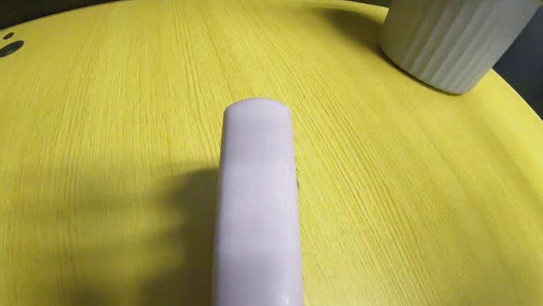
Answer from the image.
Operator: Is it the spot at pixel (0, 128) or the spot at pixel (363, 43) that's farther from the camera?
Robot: spot at pixel (363, 43)
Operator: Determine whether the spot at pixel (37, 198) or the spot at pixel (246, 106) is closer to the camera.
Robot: spot at pixel (246, 106)
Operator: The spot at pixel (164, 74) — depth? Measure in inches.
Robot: 11.7
